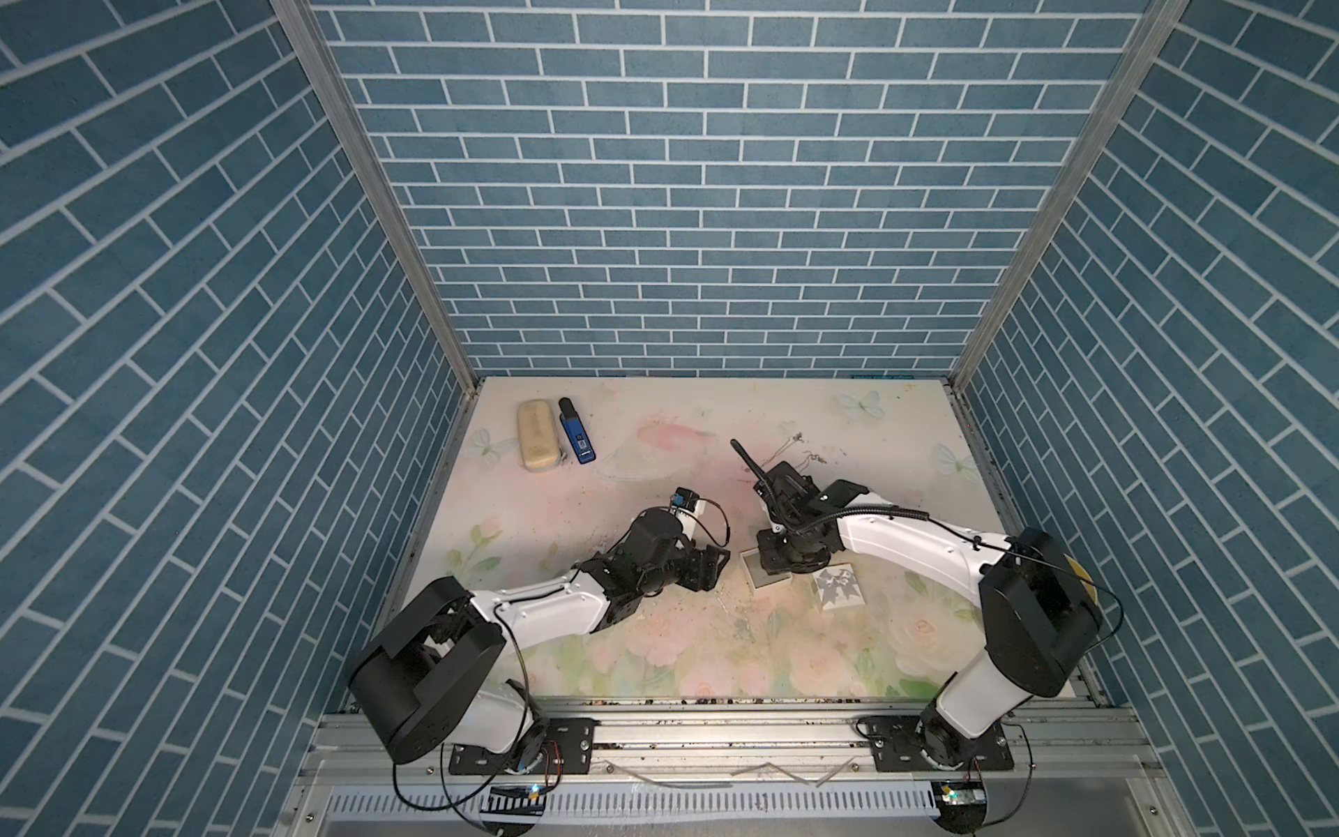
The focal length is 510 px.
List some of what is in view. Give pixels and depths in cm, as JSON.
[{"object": "beige zippered pencil case", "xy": [538, 439], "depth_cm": 107.6}, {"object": "aluminium front rail", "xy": [667, 766], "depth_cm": 74.4}]
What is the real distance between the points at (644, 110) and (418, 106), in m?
0.359
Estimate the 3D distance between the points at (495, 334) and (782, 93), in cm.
76.3
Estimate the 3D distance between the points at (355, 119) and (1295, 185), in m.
1.250
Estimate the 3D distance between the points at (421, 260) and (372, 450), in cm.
38.6
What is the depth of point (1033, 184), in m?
0.916
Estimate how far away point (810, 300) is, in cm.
110.0
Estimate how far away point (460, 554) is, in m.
0.951
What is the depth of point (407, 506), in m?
1.016
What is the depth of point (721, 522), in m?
0.755
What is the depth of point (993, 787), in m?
0.726
